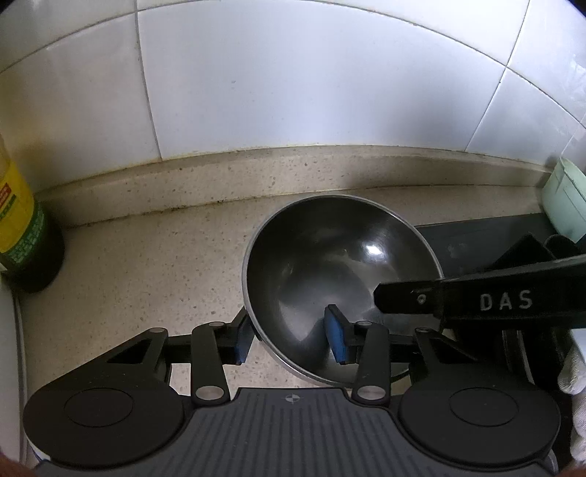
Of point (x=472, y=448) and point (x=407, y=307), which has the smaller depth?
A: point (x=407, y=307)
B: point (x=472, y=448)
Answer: B
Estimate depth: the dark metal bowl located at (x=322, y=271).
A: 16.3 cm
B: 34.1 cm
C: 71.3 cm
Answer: A
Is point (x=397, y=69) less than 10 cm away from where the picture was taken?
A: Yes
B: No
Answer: B
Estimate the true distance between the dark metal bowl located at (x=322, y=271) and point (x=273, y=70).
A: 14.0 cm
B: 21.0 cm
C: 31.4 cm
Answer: A
